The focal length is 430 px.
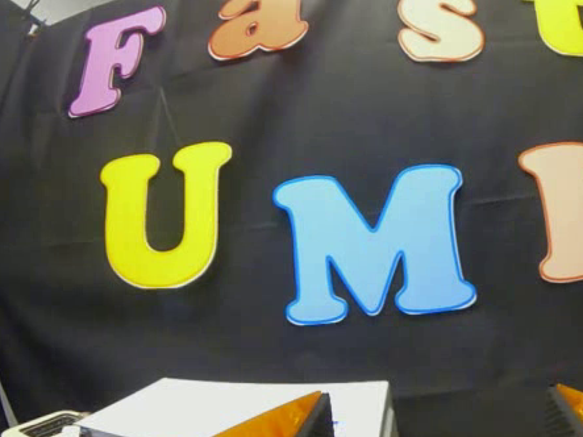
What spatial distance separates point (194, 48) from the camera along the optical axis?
0.829 m

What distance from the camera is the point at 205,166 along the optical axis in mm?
773

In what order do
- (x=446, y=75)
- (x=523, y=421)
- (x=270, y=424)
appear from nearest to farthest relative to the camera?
(x=270, y=424)
(x=523, y=421)
(x=446, y=75)

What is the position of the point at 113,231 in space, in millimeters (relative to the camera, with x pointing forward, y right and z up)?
(788, -359, -26)

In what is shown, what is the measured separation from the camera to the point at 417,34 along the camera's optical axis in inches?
29.29

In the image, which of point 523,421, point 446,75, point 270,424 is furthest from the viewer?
point 446,75

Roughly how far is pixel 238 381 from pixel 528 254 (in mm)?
576

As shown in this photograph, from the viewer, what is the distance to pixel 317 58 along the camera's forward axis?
77.0 cm

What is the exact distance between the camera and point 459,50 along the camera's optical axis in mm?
720

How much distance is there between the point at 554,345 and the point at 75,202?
98.7 centimetres

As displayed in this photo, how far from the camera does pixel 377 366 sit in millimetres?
667

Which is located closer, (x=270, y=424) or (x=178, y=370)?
(x=270, y=424)

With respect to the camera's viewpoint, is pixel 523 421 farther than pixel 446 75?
No

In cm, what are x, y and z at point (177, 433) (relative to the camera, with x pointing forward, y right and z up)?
(42.2, -15.5, -27.2)

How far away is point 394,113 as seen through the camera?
2.379 feet

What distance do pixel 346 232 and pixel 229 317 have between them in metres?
0.269

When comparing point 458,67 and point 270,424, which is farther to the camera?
point 458,67

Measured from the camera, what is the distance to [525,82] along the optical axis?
0.683 metres

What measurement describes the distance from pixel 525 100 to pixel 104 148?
855 mm

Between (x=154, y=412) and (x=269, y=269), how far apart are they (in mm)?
341

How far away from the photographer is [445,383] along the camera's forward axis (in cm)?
63.6

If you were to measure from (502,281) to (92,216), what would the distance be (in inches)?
31.37

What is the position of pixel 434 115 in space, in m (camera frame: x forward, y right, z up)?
(0.710, 0.251, 0.215)
